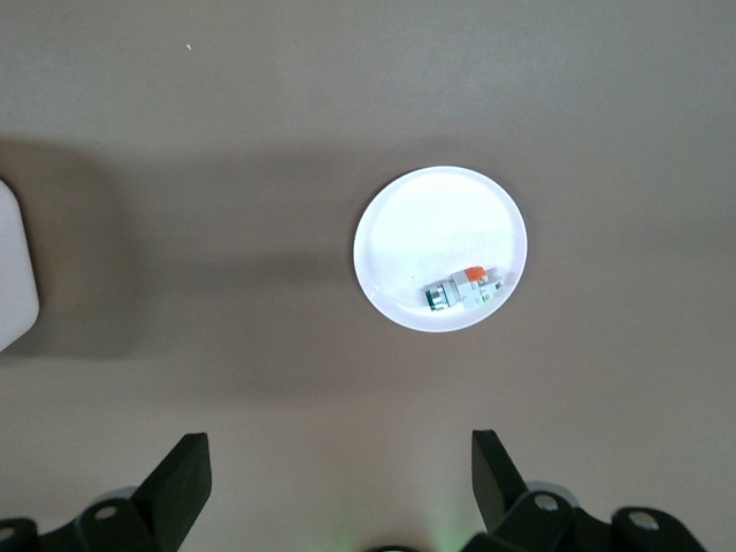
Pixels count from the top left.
[request] what is distance of pixel (343, 420) to the camera
[reply] 57.5 centimeters
[request] what is distance of pixel (507, 365) to the camera
[reply] 54.3 centimeters
[request] what is distance of pixel (573, 485) to the camera
[reply] 61.0 centimeters
[request] what is distance of pixel (506, 366) to the camera
[reply] 54.4 centimeters
[request] what is distance of pixel (205, 250) to the camera
[reply] 49.7 centimeters
